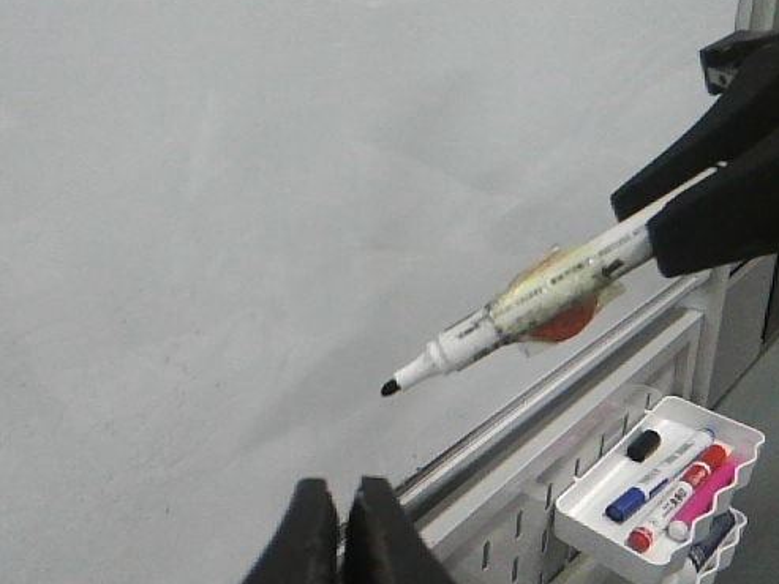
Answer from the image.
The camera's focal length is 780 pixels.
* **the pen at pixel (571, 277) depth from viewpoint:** 24.6 cm.
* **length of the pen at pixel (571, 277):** 9.1 cm.
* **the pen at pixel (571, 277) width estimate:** 1.6 cm.
